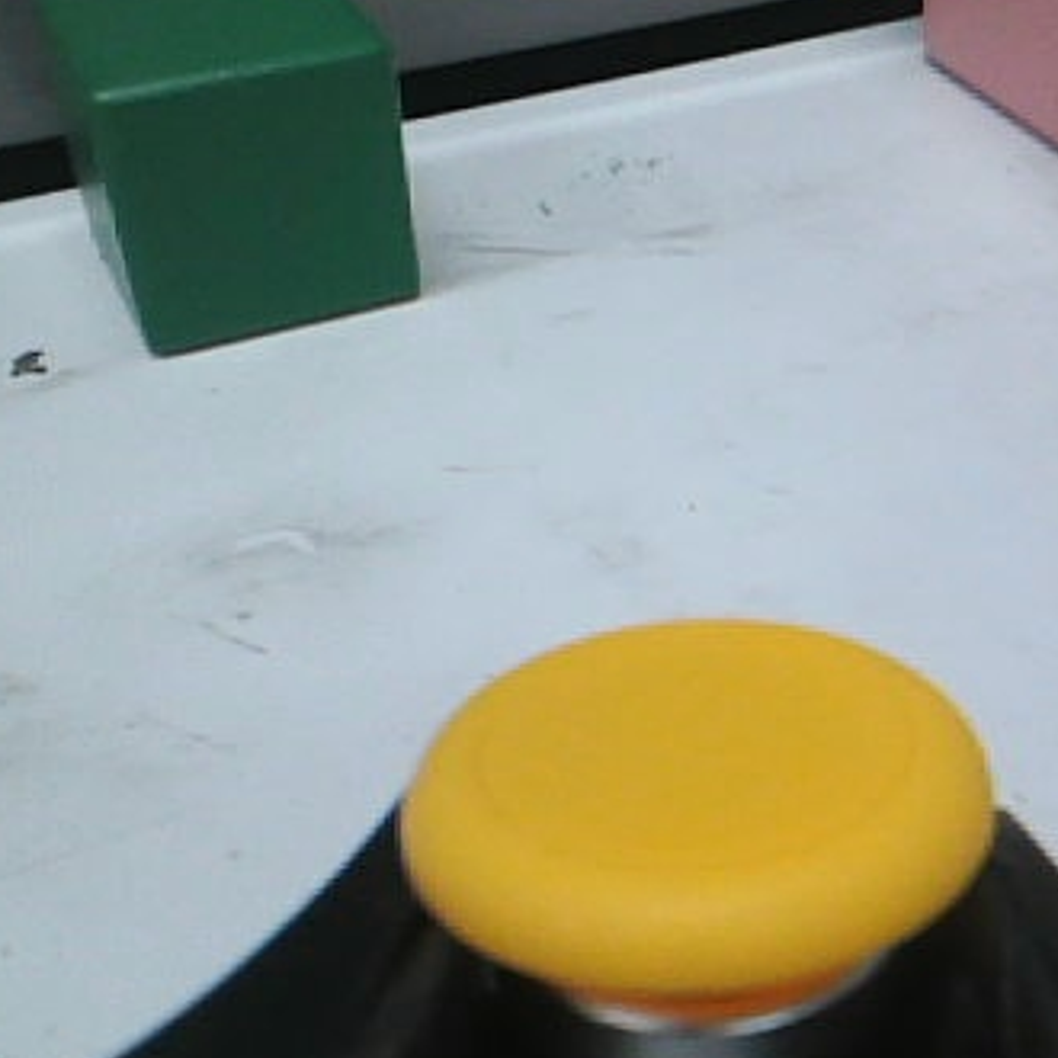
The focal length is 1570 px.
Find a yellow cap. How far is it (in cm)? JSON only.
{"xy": [706, 809], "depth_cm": 9.6}
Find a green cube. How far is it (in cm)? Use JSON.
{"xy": [229, 88], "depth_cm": 24.6}
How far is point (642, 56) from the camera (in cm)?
36.6
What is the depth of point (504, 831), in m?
0.094
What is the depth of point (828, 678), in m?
0.108
